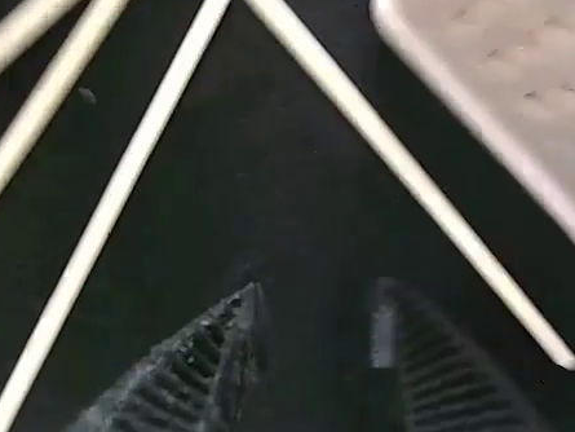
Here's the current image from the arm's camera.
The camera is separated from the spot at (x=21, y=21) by 18.6 centimeters.
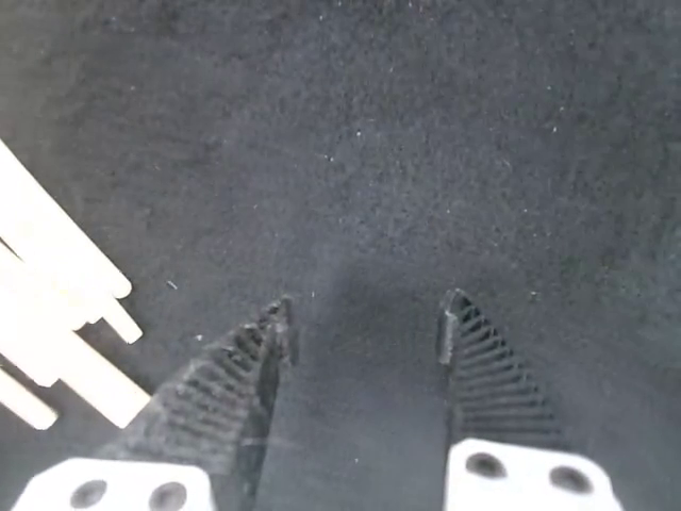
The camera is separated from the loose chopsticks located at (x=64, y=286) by 13.9 centimeters.
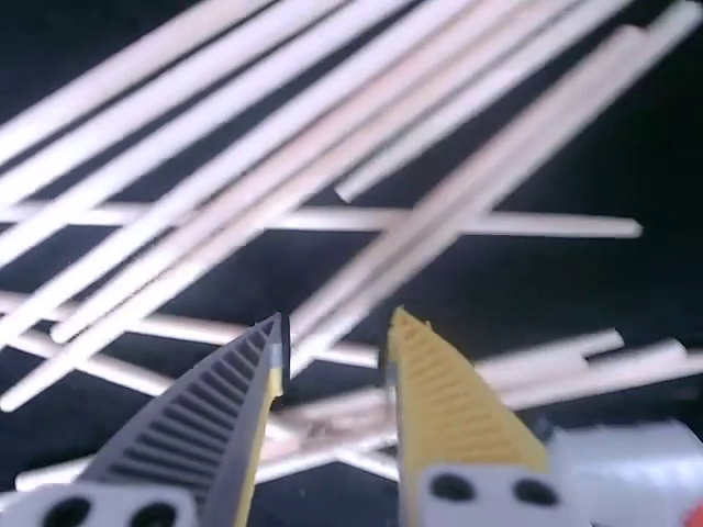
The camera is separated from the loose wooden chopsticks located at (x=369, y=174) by 13.2 centimeters.
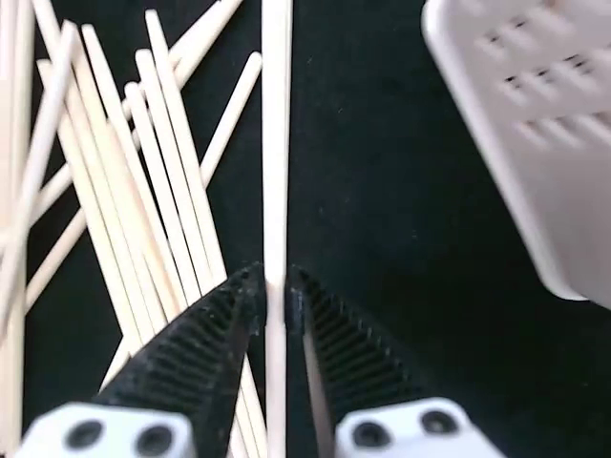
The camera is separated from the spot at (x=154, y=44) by 16.1 centimeters.
